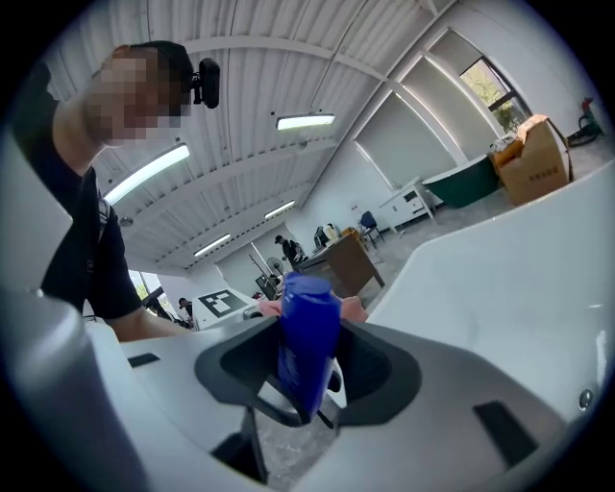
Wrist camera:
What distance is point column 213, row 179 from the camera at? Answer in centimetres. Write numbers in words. Two hundred four centimetres
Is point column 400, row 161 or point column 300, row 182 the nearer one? Point column 400, row 161
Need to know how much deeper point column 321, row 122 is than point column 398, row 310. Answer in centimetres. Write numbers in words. One hundred sixty-four centimetres
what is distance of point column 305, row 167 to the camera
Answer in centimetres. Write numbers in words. Three hundred ninety-three centimetres
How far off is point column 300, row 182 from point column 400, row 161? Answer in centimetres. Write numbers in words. Three hundred eight centimetres
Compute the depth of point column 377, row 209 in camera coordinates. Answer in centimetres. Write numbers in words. Three hundred seventy centimetres
